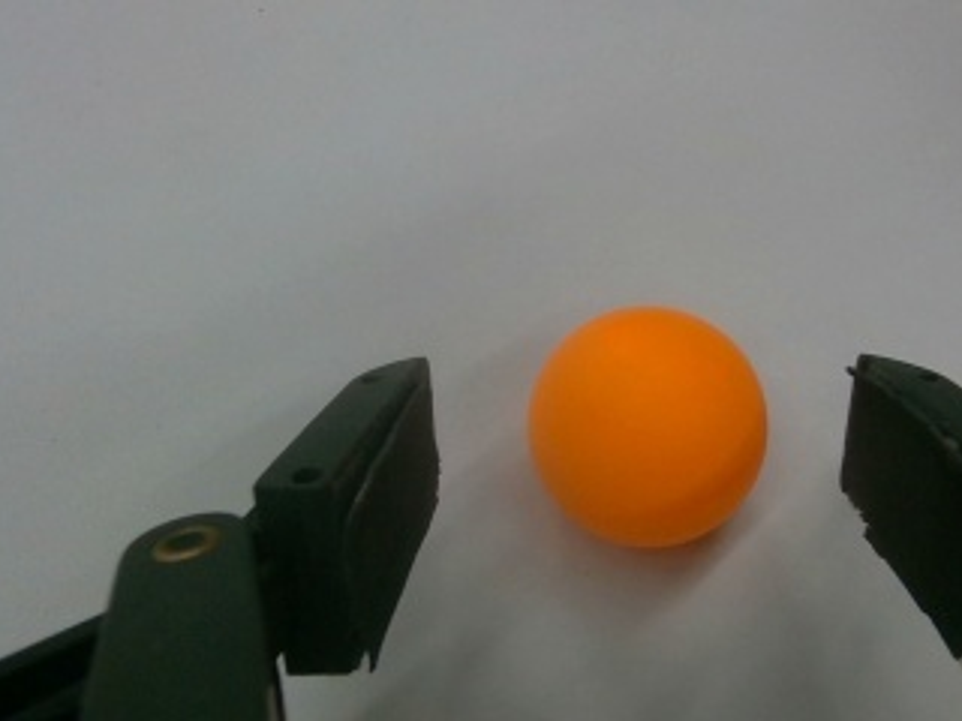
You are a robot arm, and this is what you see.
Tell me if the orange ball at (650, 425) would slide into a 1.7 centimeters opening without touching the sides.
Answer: No.
